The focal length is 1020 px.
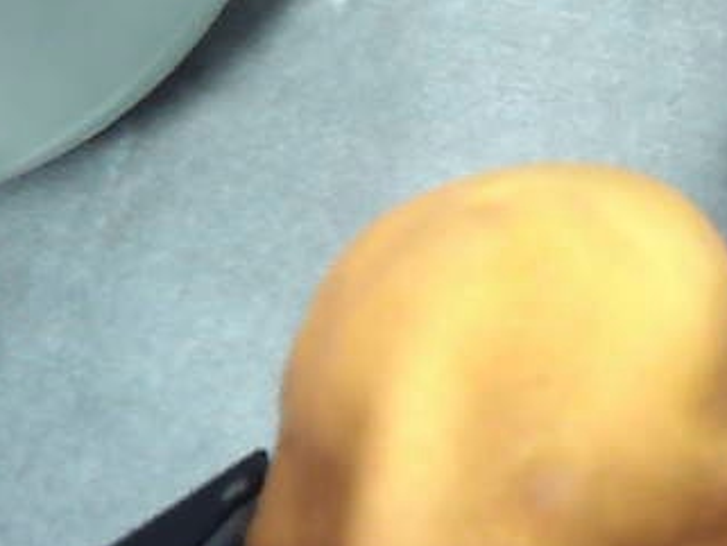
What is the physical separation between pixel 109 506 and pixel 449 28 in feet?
0.550

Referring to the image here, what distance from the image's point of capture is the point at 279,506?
0.103 meters

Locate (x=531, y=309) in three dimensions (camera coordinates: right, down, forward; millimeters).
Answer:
(15, 3, 91)

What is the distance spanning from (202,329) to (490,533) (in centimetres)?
22.8

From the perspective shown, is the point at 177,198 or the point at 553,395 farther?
the point at 177,198

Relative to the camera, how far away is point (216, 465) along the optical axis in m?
0.299

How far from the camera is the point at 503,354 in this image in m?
0.089

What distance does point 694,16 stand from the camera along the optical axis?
0.897 feet

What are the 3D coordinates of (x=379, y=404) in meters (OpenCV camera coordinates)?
(0.001, 0.012, 0.091)

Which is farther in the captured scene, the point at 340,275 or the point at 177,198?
the point at 177,198

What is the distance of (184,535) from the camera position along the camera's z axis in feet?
0.349

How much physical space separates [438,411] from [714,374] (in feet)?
0.085

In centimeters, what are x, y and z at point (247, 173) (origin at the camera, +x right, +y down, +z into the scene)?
(-3.3, -2.9, 30.5)

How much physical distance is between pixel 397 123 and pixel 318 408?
203 millimetres

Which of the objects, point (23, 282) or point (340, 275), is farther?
point (23, 282)

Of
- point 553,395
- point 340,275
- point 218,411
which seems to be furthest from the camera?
point 218,411

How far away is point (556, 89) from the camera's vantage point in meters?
0.282

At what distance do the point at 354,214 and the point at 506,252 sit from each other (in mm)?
201

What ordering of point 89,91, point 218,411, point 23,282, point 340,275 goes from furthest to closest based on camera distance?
point 23,282 → point 218,411 → point 89,91 → point 340,275

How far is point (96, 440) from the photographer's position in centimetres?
31.0

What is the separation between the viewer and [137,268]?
1.023ft

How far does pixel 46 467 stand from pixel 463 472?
0.824 ft

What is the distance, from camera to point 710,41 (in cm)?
27.2
